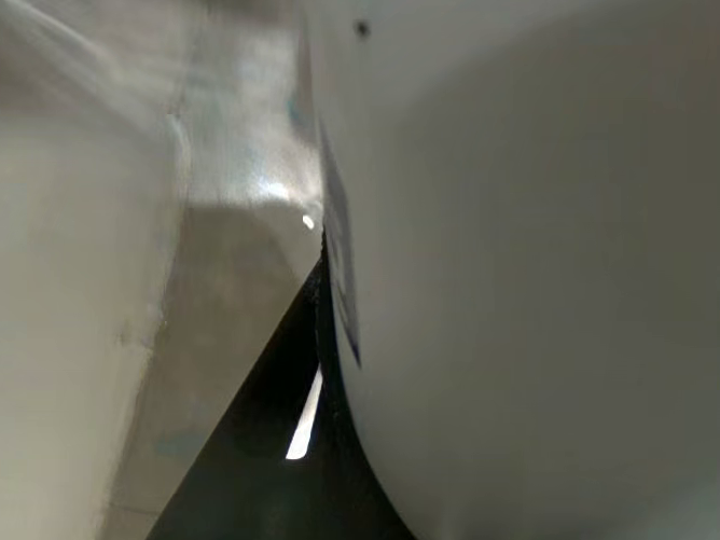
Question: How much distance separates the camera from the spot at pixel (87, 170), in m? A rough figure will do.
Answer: It's roughly 0.45 m from the lens.

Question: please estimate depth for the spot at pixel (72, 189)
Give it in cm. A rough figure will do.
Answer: I'd estimate 45 cm.

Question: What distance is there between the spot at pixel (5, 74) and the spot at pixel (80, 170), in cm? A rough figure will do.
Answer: They're about 8 cm apart.

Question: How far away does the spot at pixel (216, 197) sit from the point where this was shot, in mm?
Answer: 460 mm from the camera.

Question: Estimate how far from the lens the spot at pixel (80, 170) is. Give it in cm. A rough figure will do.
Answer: Roughly 45 cm from the viewpoint.

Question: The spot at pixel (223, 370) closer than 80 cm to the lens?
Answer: yes

